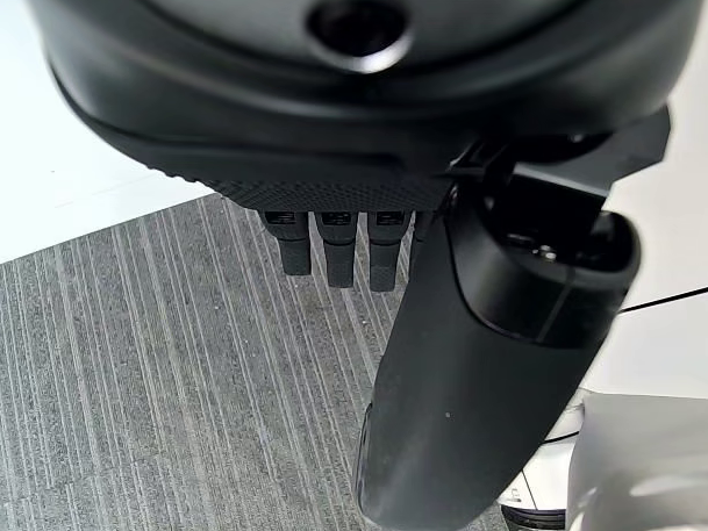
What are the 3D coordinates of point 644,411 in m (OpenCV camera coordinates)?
(0.172, 0.087, 0.197)

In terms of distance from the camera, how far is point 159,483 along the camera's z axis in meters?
0.518

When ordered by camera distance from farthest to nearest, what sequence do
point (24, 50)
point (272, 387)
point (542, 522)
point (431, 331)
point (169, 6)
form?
point (272, 387), point (24, 50), point (542, 522), point (431, 331), point (169, 6)

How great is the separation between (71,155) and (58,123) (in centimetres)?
6.5

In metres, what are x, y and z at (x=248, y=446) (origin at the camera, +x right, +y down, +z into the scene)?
(-0.158, 0.272, 0.525)

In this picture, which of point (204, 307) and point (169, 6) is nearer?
point (169, 6)

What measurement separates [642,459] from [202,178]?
214 mm

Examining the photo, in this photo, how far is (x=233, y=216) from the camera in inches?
24.13

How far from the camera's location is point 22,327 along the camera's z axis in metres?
0.593

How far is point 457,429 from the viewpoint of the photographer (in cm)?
7.0

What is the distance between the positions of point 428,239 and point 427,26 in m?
0.035

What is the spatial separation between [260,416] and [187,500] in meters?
0.152

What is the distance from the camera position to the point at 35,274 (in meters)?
0.614

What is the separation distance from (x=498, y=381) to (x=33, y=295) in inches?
30.78

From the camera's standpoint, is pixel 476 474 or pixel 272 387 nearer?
pixel 476 474

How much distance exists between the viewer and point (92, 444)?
0.537 metres

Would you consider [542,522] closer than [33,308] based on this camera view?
Yes

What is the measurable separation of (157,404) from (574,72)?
2.118ft

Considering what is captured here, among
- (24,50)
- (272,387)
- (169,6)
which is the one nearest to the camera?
(169,6)

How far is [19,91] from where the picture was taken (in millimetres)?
393

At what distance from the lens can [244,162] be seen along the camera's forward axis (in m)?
0.060

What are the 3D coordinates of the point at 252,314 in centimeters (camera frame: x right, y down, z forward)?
(-16.2, 7.9, 57.2)

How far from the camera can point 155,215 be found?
62.3 centimetres
